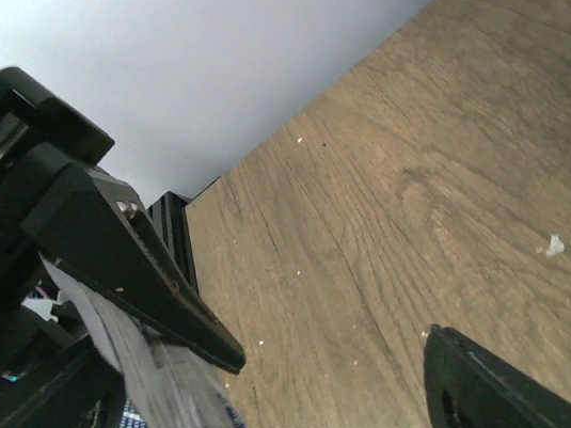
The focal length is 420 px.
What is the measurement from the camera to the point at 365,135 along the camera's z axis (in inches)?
18.68

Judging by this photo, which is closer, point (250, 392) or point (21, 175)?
point (21, 175)

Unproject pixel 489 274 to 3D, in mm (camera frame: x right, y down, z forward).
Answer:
(155, 46, 321)

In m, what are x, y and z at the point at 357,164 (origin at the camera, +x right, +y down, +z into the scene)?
(0.078, -0.054, 0.460)

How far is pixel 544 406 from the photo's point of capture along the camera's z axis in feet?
0.21

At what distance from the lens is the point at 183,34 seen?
53.7 cm

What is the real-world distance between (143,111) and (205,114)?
0.09 m

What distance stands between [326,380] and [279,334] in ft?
0.23

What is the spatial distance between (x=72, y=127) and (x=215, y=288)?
1.322 feet

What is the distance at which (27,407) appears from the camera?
6.1 centimetres

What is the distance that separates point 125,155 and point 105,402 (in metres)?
0.60

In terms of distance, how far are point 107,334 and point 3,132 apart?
0.186 feet

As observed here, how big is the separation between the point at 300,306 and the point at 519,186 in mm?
221

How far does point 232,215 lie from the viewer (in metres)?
0.55

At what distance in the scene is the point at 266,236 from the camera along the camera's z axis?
19.40 inches

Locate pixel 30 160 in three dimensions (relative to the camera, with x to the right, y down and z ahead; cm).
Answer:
(-6.2, -1.3, 9.7)

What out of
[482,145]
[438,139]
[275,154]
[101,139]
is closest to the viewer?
[101,139]

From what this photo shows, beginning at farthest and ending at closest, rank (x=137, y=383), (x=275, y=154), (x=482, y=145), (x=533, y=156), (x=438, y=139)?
(x=275, y=154) → (x=438, y=139) → (x=482, y=145) → (x=533, y=156) → (x=137, y=383)

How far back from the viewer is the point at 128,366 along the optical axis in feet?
0.30

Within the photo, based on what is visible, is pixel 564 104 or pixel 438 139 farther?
pixel 438 139

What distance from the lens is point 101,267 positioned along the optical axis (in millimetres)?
104

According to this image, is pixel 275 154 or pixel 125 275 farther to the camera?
pixel 275 154

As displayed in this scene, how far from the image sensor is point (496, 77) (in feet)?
1.33
